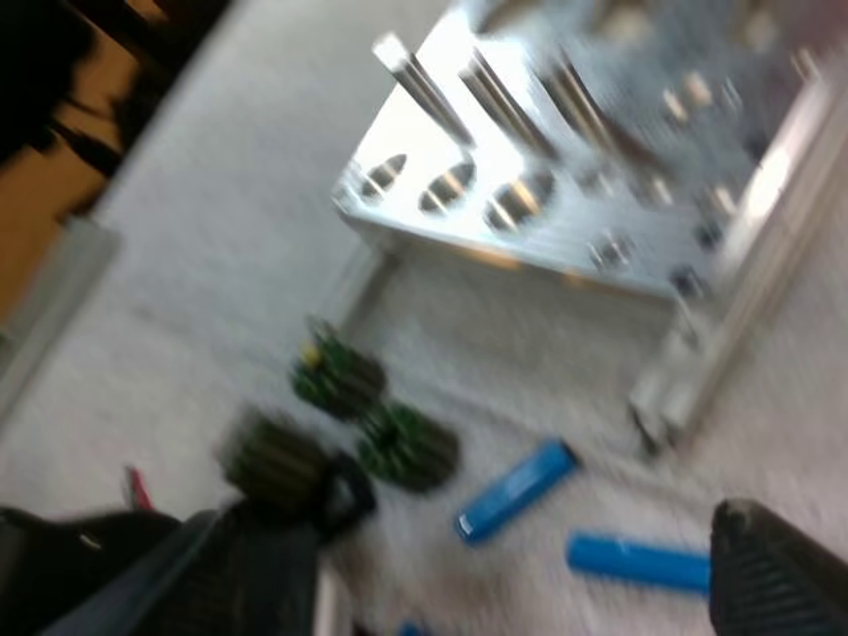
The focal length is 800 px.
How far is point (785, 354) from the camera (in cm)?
35.2
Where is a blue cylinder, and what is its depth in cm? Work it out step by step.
Pixel: (681, 570)
Opposite edges: (636, 582), (642, 545)
Size in the image = sqrt((642 - 636)**2 + (582 - 545)**2) = 37 px
Actual size ~ 1.5 cm
Depth = focal length * actual size / size in the image = 800 * 1.5 / 37 = 32.4 cm
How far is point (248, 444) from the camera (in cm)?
42.2
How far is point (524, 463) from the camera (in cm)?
38.1
